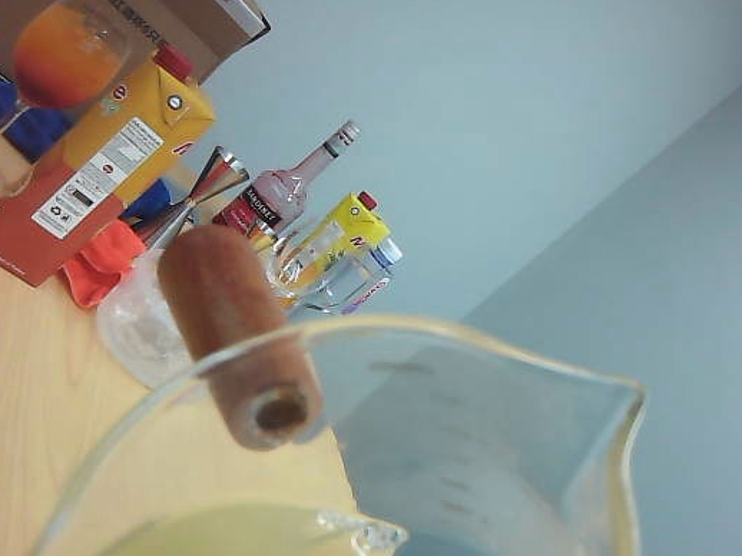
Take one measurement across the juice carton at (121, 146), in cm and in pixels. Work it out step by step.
Physical size ~ 23.4 cm
Edge pixels: (1, 264), (190, 79)
Apparent size = sqrt((190 - 1)**2 + (264 - 79)**2) = 264 px
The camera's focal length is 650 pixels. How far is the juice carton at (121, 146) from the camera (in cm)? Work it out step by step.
Distance from the camera = focal length * physical size / apparent size = 650 * 23.4 / 264 = 57.6 cm
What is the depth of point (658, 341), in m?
1.936
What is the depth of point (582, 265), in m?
2.270
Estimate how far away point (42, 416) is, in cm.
50.1
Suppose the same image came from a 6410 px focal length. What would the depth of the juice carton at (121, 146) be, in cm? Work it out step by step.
Distance from the camera = focal length * physical size / apparent size = 6410 * 23.4 / 264 = 568.2 cm
